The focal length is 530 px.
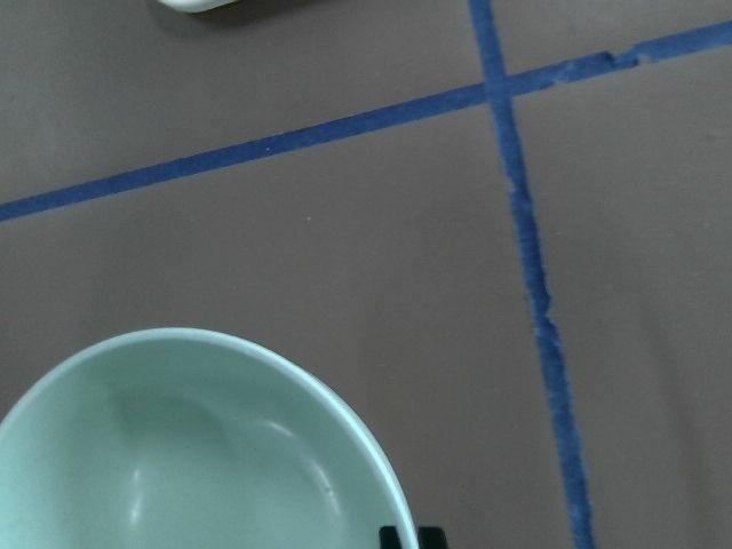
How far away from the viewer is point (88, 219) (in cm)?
29.0

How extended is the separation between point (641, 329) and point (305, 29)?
0.690 feet

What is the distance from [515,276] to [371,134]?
9.5 centimetres

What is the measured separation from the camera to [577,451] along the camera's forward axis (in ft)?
0.74

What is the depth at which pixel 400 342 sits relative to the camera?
245mm

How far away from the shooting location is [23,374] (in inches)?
11.58

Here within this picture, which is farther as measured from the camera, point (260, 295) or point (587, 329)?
point (260, 295)

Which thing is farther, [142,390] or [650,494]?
[650,494]

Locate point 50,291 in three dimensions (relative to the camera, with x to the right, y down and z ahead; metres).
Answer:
(-0.176, 0.010, 0.293)

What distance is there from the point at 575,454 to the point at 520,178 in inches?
4.77

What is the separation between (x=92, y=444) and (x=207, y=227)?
120 millimetres

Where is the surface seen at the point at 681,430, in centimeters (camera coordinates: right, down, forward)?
(12.8, 6.4, 21.5)

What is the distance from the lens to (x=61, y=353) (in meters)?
0.29

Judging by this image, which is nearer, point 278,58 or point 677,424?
point 677,424

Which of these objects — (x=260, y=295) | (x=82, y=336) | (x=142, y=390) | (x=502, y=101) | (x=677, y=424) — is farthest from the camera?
(x=82, y=336)

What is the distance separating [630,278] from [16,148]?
33.2cm

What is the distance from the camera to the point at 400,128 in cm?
25.0

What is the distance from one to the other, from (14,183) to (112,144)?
0.224ft

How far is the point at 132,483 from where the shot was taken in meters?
0.20

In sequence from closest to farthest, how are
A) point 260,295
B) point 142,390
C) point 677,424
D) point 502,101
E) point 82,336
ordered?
point 142,390
point 677,424
point 502,101
point 260,295
point 82,336

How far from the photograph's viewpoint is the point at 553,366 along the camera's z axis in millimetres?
228

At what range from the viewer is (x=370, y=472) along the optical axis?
0.615 ft

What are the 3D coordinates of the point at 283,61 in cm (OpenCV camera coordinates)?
(-4.3, -10.7, 26.7)
